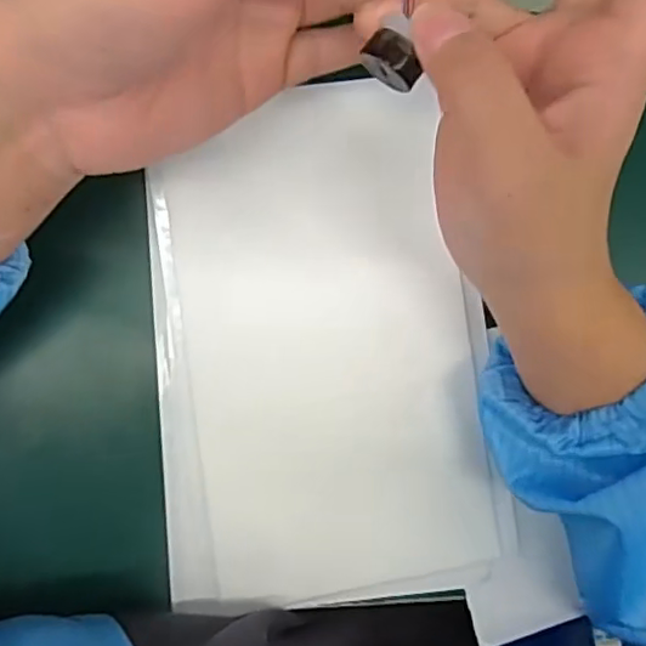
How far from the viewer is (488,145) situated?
0.666 feet

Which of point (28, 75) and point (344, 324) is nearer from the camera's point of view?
point (28, 75)

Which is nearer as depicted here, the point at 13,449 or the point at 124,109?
the point at 124,109

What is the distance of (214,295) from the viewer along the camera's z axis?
12.71 inches

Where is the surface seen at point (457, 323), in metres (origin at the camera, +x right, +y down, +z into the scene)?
(0.065, 0.000, 0.331)

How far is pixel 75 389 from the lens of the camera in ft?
1.036

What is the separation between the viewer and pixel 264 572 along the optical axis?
1.072 feet

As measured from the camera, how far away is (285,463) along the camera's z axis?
330 mm

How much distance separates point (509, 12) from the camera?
24.2 cm

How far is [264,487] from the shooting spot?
1.076ft

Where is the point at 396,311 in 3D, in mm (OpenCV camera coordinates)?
(35, -6, 329)

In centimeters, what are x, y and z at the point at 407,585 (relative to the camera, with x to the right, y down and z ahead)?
(4.1, 12.5, 33.9)

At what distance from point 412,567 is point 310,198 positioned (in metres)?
0.183

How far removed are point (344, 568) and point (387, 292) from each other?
0.132 m

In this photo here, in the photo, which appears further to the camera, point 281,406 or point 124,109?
point 281,406

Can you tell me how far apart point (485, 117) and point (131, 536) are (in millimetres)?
238

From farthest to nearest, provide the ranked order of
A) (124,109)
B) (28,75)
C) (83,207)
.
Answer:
(83,207)
(124,109)
(28,75)

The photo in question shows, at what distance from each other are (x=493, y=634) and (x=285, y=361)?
0.168 metres

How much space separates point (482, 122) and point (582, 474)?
16.1 centimetres

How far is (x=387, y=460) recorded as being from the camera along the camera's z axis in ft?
1.092

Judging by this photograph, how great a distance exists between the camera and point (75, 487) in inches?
12.40

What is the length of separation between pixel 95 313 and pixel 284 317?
0.285 ft

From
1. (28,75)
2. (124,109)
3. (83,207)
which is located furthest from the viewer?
(83,207)
